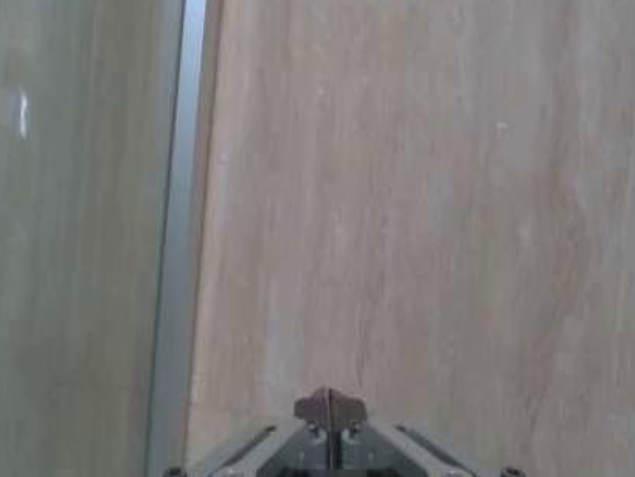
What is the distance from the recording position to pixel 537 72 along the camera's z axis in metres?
0.496

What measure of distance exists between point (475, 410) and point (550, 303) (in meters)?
0.108

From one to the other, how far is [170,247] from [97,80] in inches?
5.29

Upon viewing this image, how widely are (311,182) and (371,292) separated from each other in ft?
0.341

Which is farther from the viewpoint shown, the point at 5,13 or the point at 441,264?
the point at 441,264

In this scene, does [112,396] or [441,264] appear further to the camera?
[441,264]

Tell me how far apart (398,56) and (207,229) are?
23.5 centimetres

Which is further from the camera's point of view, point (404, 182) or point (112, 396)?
point (404, 182)

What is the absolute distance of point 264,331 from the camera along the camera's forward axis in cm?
51.5

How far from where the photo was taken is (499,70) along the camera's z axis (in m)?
0.498

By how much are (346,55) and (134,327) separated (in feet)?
0.933

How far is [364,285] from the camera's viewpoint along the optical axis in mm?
508

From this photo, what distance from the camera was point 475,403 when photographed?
1.638 feet

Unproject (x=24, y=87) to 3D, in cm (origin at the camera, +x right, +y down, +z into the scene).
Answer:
(-24.7, -9.5, 41.8)

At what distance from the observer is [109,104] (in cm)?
39.3

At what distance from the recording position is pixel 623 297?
48.9cm

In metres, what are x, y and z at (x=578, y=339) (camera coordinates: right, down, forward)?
(0.258, 0.075, 0.492)

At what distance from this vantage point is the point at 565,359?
49.3 cm

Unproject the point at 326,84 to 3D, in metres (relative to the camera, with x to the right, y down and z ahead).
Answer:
(0.010, -0.117, 0.511)

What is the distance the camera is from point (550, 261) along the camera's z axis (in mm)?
494

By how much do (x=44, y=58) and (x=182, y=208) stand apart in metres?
0.151
